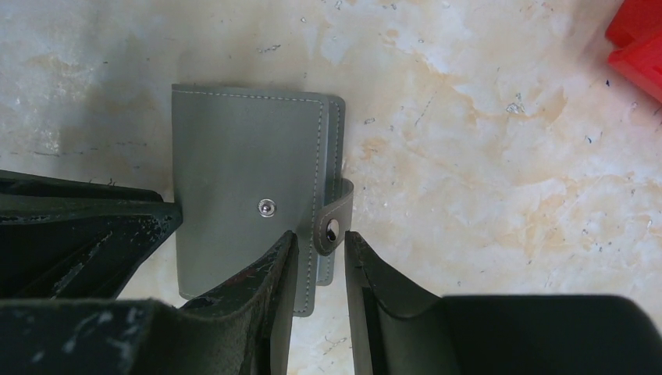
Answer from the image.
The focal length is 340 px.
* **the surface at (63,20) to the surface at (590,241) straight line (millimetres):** 322
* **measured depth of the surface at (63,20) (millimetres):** 147
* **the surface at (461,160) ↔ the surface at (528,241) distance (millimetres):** 75
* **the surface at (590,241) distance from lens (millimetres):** 225
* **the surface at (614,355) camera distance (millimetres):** 31
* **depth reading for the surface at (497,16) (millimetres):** 180
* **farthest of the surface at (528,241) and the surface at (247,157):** surface at (528,241)
